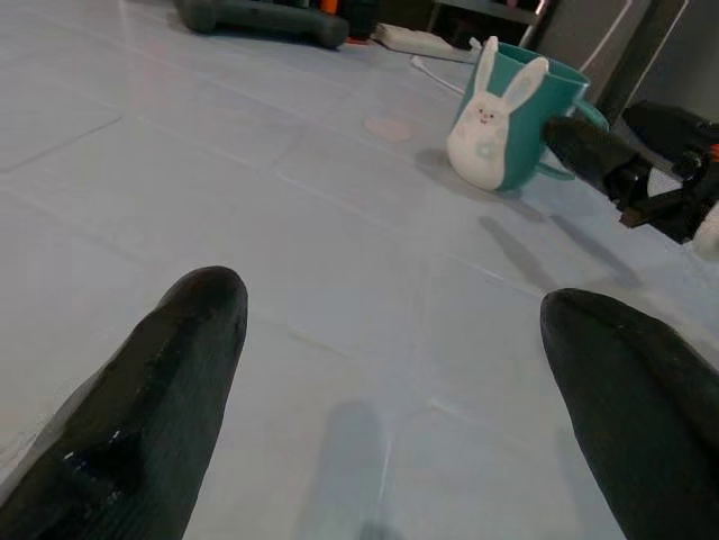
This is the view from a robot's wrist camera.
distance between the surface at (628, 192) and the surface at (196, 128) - 273 millimeters
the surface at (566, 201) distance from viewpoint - 380 millimeters
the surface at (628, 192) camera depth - 241 millimeters
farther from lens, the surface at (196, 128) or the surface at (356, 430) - the surface at (196, 128)
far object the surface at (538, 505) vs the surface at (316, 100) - the surface at (316, 100)
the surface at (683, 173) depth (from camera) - 240 millimeters
